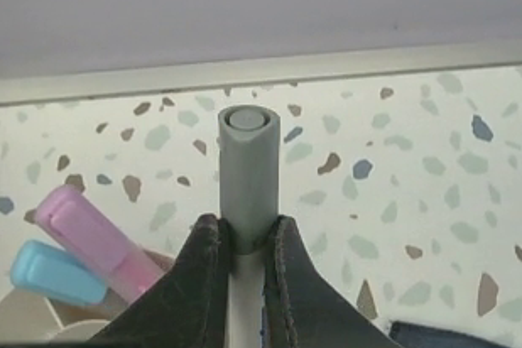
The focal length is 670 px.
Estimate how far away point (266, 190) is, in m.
0.138
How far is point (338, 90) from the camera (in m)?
0.484
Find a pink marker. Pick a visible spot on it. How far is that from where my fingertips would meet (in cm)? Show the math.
Where the fingertips would meet: at (246, 233), depth ≈ 14.9 cm
Pink marker: at (68, 218), depth ≈ 30.1 cm
Forward = object depth - fingertip depth = 30.1 - 14.9 = 15.2 cm
Right of the fingertips ≈ -8.2 cm
Down from the fingertips ≈ 1.2 cm
Distance = sqrt(forward^2 + right^2 + down^2) = sqrt(15.2^2 + (-8.2)^2 + 1.2^2) = 17.3 cm
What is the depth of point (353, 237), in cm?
43.2
